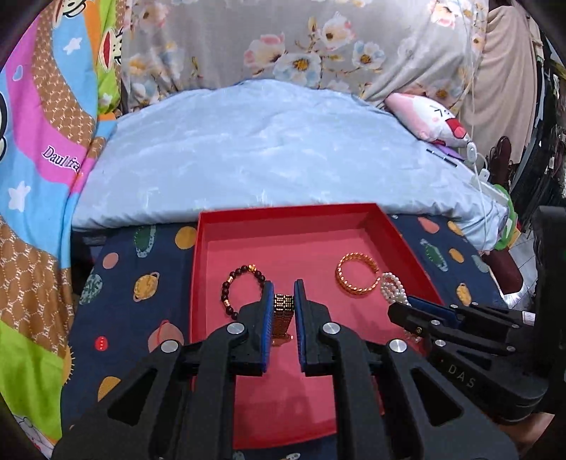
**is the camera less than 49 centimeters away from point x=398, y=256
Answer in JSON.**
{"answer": true}

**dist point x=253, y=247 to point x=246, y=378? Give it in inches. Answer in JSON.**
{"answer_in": 6.3}

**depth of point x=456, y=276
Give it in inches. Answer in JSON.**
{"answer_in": 10.3}

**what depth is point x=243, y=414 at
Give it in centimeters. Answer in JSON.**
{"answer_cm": 13.6}

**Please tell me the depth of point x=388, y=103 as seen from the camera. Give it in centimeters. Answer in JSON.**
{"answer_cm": 85.1}

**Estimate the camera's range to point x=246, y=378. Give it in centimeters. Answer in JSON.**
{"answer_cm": 16.2}

